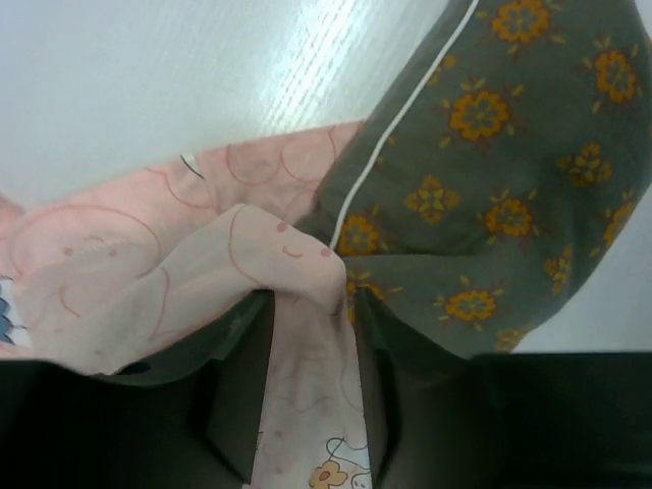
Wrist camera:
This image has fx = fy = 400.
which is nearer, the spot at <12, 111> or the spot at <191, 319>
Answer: the spot at <191, 319>
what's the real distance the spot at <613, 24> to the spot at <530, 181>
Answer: about 8.0cm
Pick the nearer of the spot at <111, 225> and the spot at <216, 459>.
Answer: the spot at <216, 459>
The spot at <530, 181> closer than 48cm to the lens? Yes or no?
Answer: yes
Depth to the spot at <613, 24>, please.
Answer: about 18.6cm
